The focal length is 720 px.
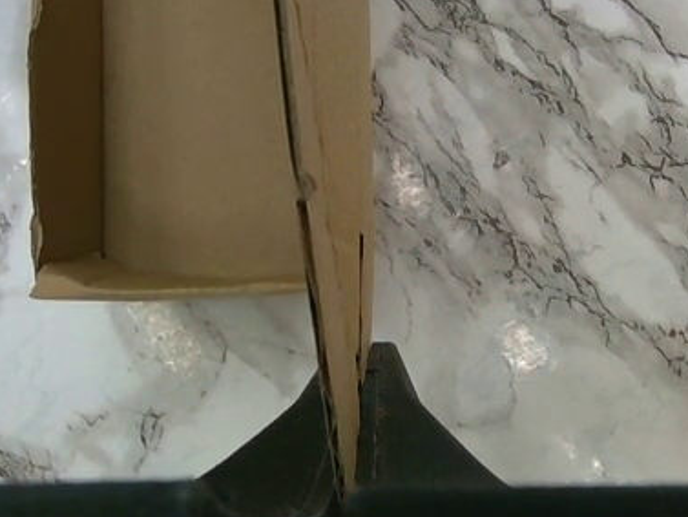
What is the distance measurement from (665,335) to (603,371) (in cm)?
2.5

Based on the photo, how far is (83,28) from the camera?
24.2 cm

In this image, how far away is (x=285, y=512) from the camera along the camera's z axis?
0.068 m

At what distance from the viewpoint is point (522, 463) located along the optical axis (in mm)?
237

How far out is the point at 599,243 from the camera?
0.786ft

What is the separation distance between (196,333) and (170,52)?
3.78 inches

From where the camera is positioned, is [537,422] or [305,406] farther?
[537,422]

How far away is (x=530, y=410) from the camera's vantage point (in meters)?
0.238

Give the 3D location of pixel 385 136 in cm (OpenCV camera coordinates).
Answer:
(1.5, -4.2, 24.9)

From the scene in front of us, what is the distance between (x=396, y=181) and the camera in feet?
0.813

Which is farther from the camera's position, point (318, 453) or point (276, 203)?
point (276, 203)

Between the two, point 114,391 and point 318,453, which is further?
point 114,391

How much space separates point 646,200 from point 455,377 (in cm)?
9.0

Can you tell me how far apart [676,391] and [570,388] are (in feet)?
0.117

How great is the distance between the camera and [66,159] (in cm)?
23.5

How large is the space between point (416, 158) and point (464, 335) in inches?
2.48

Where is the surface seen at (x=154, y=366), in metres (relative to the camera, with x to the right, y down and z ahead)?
(-0.065, 0.037, 0.251)

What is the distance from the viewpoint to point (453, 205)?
0.805 ft

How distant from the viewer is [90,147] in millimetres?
242

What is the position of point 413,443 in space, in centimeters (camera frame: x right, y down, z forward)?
(0.9, 2.3, 9.1)

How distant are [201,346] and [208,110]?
80mm
